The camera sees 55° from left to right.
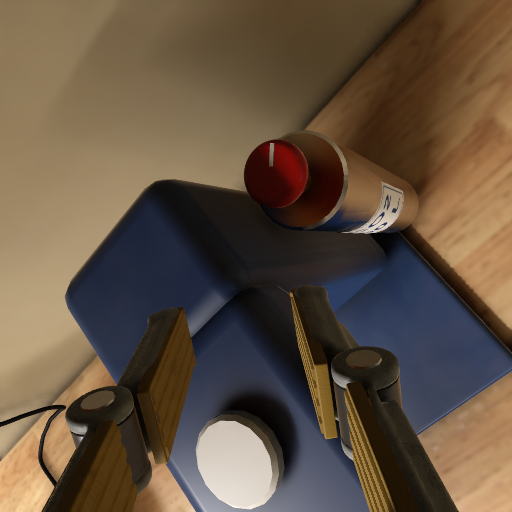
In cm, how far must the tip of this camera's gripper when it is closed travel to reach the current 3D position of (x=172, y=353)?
2.5

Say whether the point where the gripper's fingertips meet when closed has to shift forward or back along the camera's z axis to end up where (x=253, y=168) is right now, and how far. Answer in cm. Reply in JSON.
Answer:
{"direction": "forward", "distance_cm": 7.5}

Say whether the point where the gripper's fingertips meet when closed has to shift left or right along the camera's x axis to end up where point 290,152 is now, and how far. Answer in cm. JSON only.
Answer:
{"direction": "right", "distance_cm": 2.2}

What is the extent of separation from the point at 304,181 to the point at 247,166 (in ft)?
0.101

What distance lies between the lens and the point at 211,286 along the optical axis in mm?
218

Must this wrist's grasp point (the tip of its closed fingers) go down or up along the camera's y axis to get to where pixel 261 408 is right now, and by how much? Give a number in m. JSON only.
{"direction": "down", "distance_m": 0.033}

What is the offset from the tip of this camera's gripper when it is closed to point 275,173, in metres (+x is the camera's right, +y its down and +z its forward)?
(0.015, -0.073, 0.069)

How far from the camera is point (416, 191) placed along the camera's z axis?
0.492 metres

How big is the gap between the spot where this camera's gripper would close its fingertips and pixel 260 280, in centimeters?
6.5

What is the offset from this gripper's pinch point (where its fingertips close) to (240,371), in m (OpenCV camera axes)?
(-0.002, 0.018, 0.042)

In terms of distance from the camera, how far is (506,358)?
44.7cm

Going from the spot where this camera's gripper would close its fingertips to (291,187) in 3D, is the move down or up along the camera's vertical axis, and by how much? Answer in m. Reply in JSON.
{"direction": "up", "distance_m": 0.065}

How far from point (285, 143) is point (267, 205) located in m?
0.031

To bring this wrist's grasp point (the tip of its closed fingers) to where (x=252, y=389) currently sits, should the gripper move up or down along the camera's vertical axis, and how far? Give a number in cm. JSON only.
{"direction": "down", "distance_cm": 2.5}

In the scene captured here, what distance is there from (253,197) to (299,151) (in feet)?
0.106

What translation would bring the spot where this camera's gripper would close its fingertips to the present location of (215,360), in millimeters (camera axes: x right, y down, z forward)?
(-13, 14, 47)

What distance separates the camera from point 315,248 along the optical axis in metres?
0.320

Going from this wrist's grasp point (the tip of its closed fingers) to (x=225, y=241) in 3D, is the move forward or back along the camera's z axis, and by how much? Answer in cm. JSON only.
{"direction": "forward", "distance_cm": 5.9}

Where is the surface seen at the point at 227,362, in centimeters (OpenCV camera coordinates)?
(-1.3, 4.7, 21.4)

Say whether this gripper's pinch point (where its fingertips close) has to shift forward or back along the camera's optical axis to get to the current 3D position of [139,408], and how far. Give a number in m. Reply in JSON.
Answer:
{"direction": "back", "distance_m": 0.032}
